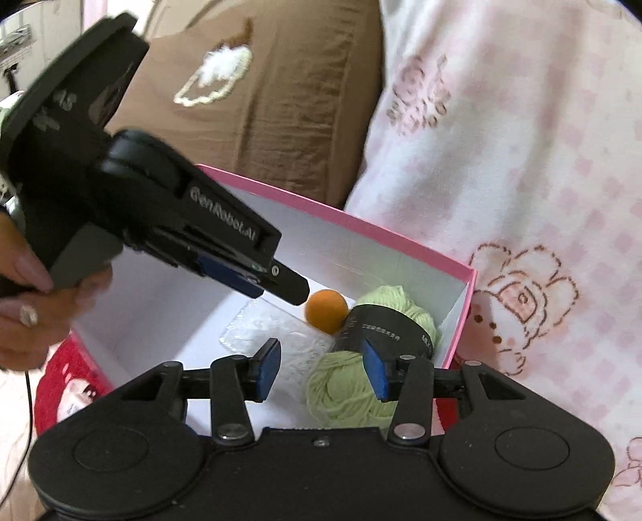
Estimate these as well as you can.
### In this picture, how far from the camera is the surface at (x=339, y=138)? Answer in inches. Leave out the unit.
11.2

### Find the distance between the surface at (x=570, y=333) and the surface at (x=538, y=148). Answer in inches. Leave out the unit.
5.2

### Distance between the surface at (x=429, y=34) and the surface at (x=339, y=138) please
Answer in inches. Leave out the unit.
5.9

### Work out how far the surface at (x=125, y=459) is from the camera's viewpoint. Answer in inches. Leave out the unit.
1.7

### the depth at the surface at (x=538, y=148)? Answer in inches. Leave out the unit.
5.4

